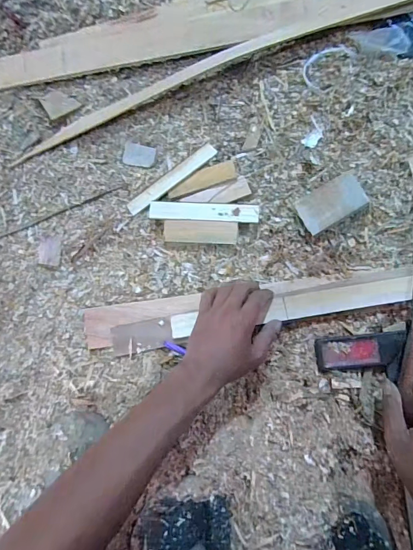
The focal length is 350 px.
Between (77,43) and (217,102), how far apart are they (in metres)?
0.25

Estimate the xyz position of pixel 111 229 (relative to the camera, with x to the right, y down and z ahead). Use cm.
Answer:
(-13.8, -6.6, 51.2)

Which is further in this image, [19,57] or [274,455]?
[19,57]

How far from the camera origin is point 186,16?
55.7 cm

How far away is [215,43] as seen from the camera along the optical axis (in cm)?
54.2

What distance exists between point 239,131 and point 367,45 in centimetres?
21.9

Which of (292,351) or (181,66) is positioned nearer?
(292,351)

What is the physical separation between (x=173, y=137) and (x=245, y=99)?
0.12 metres

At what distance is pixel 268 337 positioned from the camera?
1.433 ft

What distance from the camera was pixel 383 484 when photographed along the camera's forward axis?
452mm

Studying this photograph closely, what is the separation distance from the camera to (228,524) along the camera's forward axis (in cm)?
42.8

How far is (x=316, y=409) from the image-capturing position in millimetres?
452

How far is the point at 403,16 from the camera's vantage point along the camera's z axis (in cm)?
53.3

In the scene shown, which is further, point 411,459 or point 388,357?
point 388,357

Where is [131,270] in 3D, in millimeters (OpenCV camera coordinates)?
(-110, -6, 511)

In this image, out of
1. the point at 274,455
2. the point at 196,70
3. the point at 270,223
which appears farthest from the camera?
the point at 196,70

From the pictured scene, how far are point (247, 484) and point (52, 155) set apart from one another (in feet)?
1.78

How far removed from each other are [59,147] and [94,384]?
0.36 m

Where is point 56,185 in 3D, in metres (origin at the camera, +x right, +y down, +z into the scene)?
(-0.226, -0.135, 0.530)

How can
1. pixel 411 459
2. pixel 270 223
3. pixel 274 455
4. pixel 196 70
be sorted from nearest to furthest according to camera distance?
1. pixel 411 459
2. pixel 274 455
3. pixel 270 223
4. pixel 196 70

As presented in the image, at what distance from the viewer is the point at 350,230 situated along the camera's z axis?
0.49m

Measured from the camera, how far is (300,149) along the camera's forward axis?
512 mm

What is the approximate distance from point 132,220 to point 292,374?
307 millimetres
